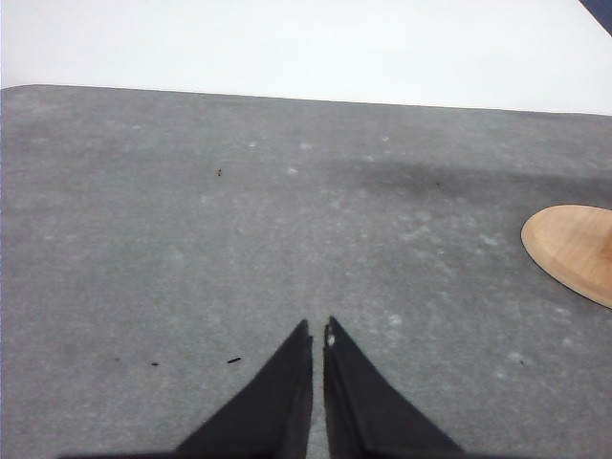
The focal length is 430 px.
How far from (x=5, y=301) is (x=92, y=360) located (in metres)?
0.09

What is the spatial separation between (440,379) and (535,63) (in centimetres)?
63.0

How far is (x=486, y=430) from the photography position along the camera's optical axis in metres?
0.23

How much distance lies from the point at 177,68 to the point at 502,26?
1.632 feet

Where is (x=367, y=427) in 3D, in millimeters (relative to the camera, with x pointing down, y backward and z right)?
(34, -74, 8)

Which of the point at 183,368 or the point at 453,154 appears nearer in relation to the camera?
the point at 183,368

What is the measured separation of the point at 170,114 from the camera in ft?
1.94

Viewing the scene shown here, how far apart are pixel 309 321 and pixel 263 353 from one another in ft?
0.13

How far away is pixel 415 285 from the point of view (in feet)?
1.07

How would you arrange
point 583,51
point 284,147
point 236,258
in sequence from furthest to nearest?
point 583,51, point 284,147, point 236,258

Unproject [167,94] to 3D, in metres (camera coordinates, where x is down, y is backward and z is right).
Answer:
(-0.206, -0.666, -0.229)

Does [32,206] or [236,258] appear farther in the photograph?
[32,206]

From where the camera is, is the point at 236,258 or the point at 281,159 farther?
the point at 281,159

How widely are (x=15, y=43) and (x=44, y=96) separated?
0.330ft

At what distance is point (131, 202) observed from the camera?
1.292 feet

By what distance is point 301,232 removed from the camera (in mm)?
374

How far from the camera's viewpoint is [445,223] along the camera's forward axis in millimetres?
407

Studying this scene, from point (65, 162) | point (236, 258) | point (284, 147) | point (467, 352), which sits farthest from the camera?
point (284, 147)

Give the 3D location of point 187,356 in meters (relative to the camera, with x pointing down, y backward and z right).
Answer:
(0.074, -0.254, -0.076)

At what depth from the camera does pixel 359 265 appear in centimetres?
34.1

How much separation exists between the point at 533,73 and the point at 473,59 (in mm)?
105

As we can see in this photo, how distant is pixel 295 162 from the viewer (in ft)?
1.63

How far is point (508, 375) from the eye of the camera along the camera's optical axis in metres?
0.26
